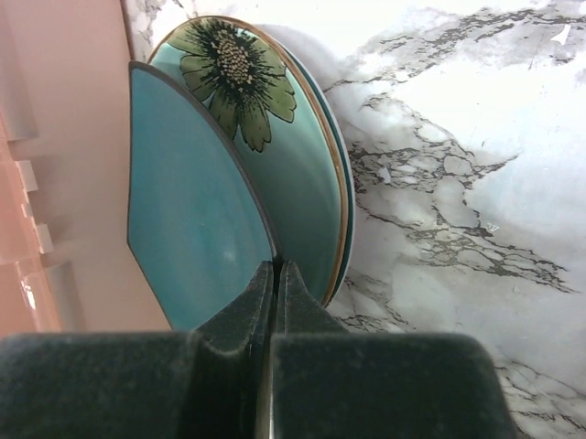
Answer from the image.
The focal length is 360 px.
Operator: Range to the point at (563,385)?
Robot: 15.3cm.
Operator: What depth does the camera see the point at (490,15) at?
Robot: 13.6cm.
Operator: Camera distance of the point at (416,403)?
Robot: 3.0cm.
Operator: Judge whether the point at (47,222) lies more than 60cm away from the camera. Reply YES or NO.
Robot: NO.
